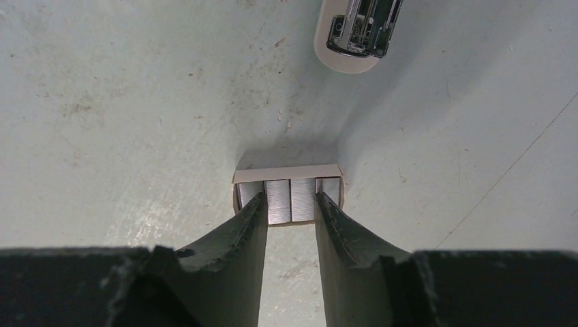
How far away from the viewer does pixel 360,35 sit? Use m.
0.103
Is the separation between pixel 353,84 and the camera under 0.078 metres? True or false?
False
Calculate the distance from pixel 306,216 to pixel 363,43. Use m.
0.091
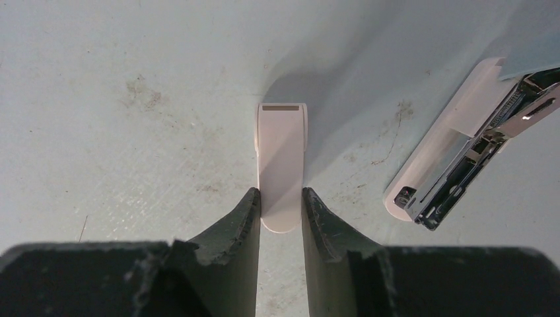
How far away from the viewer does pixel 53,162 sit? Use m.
0.172
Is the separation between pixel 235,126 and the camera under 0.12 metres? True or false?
False
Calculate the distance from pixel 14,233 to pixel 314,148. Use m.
0.209
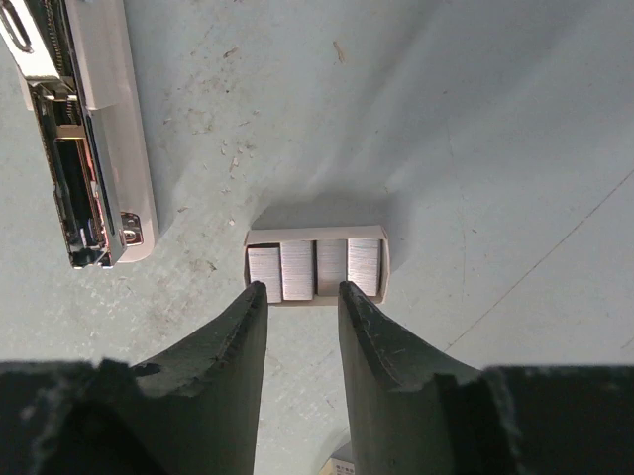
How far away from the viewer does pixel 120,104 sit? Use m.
0.141
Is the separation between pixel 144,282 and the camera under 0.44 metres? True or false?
True
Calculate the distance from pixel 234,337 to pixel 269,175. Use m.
0.086
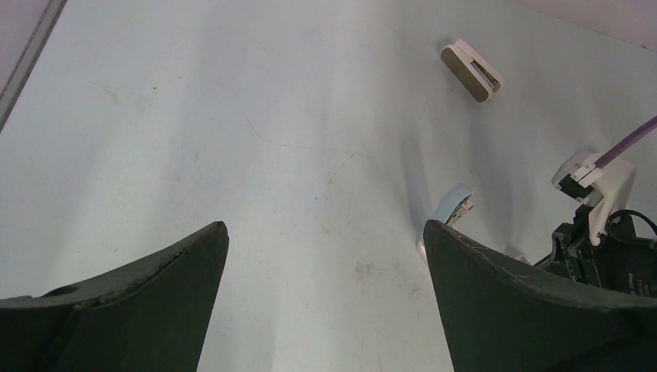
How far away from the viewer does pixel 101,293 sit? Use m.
0.070
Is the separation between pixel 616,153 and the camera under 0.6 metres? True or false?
True
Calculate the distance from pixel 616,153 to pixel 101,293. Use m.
0.365
